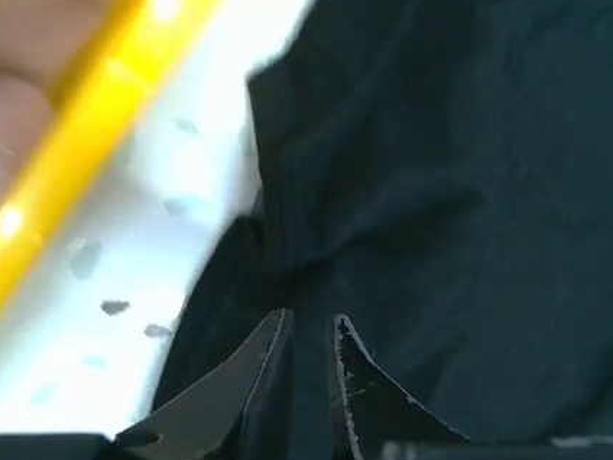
The range from the camera to the spot at pixel 87,292 is 18.9 cm.
The range from the camera to the spot at pixel 243,399 is 8.8 cm.
The range from the camera to the spot at pixel 557,401 is 24.4 cm.
The range from the camera to the spot at pixel 323,229 is 18.2 cm.
The range from the camera to the spot at pixel 31,20 is 14.0 cm.
The range from the camera to the spot at pixel 226,194 is 19.2 cm.
Judging by eye, the spot at pixel 178,222 is 19.1 cm from the camera.
